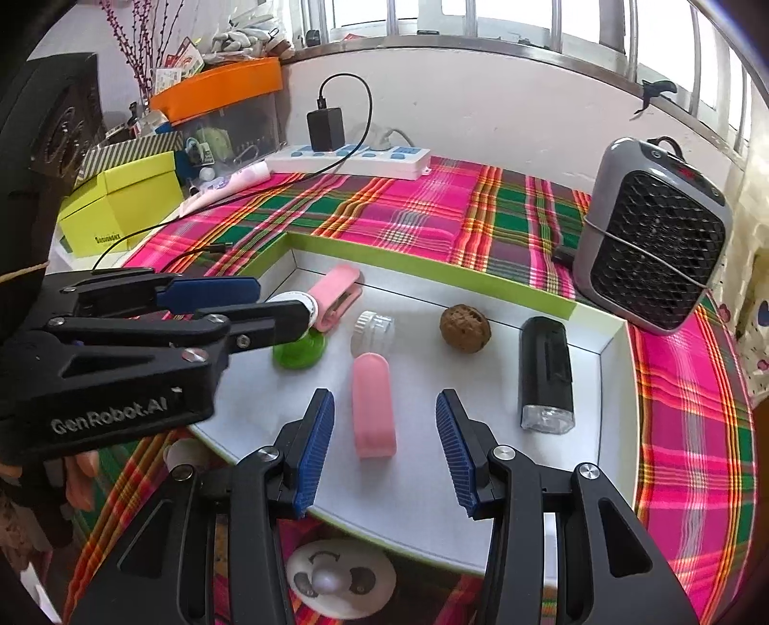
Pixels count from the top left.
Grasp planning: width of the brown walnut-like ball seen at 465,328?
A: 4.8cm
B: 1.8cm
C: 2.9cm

C

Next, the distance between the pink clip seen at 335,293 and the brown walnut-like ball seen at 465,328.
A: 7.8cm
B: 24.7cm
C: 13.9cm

A

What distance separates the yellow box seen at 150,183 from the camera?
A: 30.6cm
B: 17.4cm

A

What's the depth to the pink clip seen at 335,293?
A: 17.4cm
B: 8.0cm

A

